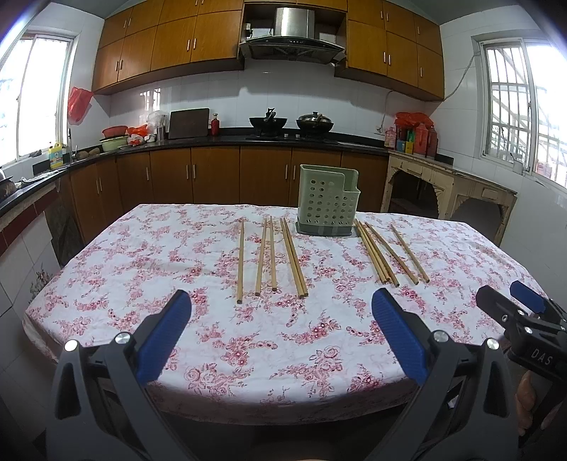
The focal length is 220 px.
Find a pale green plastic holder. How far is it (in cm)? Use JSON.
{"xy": [329, 194], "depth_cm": 43.7}
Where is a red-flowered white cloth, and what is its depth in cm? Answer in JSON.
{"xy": [278, 357], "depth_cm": 20.9}
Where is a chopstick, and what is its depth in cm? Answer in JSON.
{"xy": [396, 232], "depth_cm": 51.8}
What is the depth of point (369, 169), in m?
1.59
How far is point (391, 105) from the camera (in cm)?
182.8
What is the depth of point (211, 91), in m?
1.73
